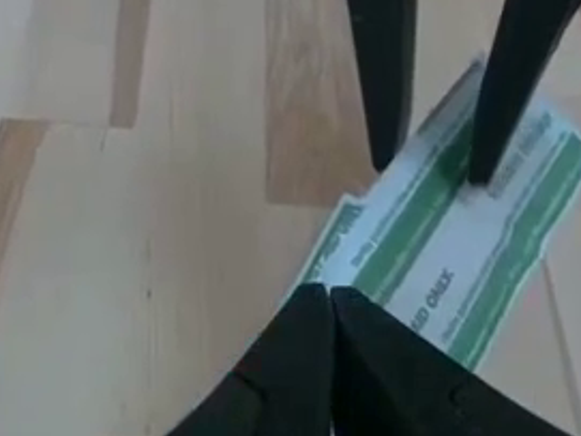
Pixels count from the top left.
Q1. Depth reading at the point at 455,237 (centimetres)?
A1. 13.6 cm

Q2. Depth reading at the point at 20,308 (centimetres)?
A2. 19.5 cm

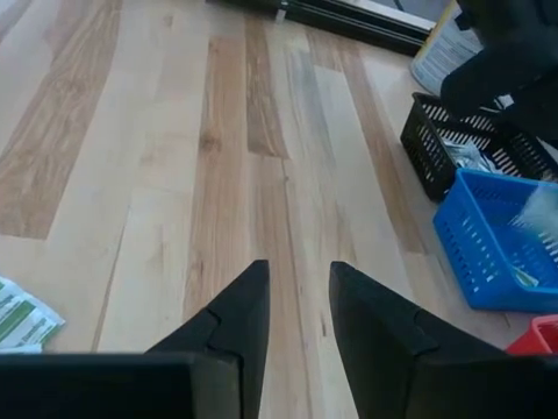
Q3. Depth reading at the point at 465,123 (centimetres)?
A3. 43.9 cm

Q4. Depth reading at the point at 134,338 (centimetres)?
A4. 20.9 cm

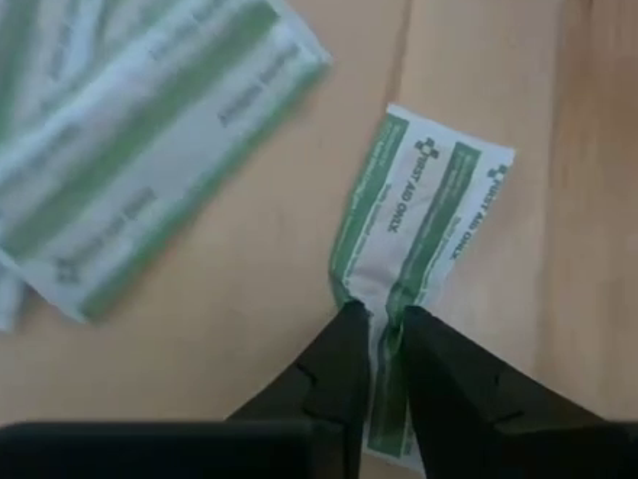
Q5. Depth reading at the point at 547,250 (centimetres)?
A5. 11.7 cm

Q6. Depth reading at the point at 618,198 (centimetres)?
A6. 12.2 cm

